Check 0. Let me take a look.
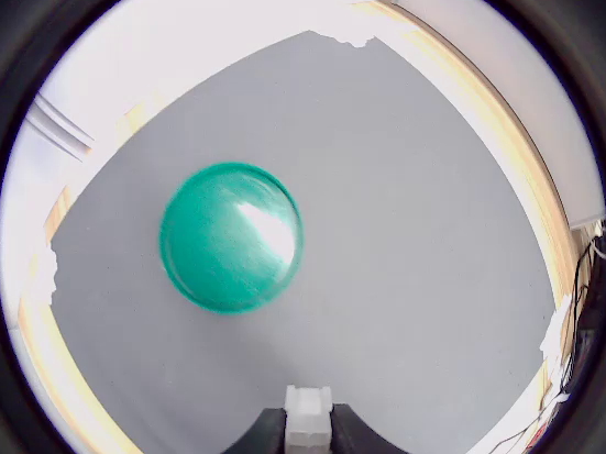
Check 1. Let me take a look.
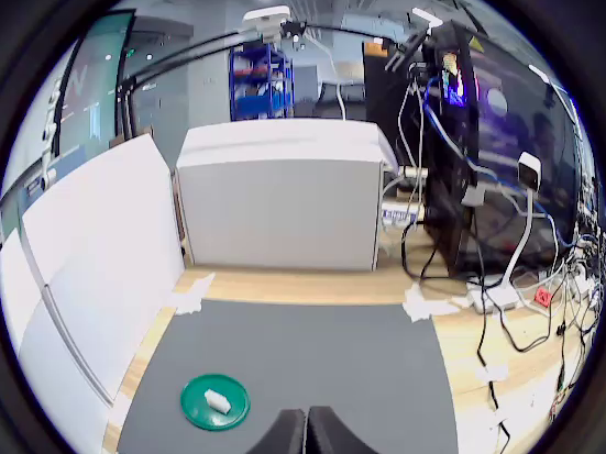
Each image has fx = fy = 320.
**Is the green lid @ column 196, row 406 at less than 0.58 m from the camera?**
Yep

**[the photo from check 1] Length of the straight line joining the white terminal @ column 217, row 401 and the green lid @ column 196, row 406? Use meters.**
0.036 m

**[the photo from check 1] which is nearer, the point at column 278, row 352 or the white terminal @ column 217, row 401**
The white terminal @ column 217, row 401

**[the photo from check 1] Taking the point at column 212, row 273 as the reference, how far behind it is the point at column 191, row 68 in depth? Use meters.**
3.235 m

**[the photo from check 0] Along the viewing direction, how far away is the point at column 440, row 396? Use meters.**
0.160 m

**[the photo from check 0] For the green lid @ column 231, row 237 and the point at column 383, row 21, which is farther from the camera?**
The point at column 383, row 21

